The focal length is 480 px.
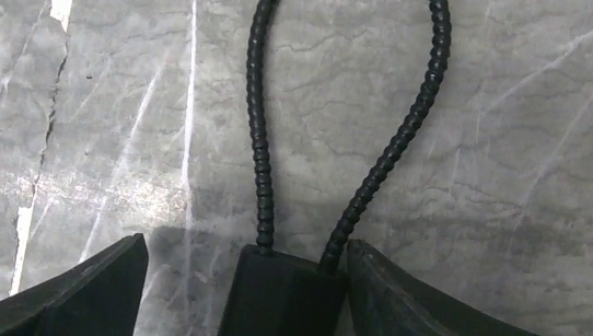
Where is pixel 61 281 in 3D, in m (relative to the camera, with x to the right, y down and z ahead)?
(-0.051, 0.025, 0.099)

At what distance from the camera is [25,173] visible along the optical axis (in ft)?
0.514

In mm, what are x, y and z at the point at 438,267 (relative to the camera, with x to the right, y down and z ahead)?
(45, 32, 155)

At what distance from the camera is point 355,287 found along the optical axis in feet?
0.432

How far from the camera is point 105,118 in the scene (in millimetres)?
157

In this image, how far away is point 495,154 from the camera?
0.155 metres

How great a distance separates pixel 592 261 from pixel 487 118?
0.183 ft

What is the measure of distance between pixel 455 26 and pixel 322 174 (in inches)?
2.48

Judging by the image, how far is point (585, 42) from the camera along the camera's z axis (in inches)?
6.12

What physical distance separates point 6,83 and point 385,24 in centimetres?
12.9

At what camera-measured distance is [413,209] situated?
0.156 meters

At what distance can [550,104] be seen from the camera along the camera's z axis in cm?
15.5

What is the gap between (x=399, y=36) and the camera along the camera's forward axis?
15.6 centimetres

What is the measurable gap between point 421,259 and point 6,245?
0.463 feet

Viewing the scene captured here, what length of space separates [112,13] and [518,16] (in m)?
0.131

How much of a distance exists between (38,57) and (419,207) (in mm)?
137

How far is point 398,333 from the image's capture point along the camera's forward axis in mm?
91

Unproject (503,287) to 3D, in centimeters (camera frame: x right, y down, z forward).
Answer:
(6.6, 3.8, 15.5)
